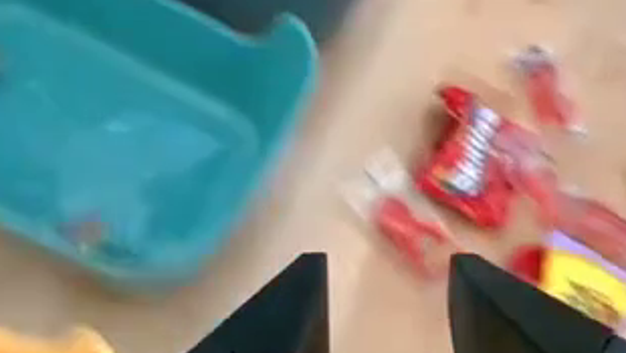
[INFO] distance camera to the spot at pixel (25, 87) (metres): 0.340
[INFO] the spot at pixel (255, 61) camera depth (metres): 0.324
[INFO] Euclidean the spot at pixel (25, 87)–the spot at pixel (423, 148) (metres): 0.218
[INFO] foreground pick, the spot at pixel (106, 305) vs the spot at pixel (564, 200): spot at pixel (106, 305)
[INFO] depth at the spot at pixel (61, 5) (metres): 0.350
